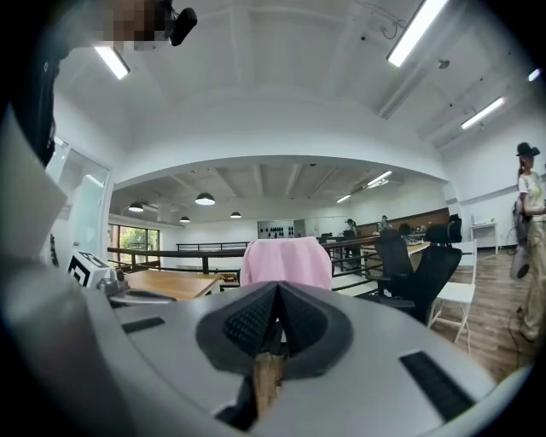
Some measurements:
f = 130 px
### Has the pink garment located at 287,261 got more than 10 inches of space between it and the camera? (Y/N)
Y

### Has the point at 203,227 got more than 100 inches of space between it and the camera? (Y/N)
Y

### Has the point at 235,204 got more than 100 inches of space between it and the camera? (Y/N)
Y

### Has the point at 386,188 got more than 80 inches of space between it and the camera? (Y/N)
Y

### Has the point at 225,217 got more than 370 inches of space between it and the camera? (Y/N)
N

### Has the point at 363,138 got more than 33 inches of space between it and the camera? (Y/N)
Y

